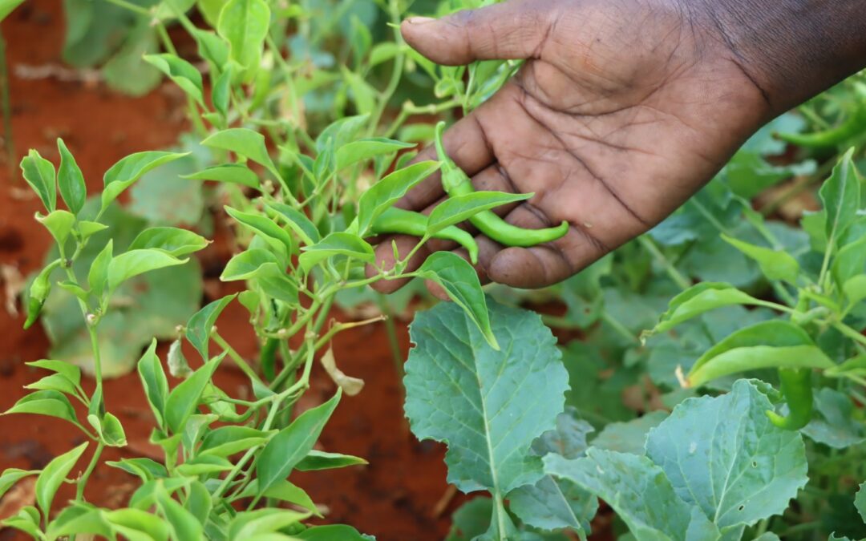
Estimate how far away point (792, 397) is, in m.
0.787
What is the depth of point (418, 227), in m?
0.868
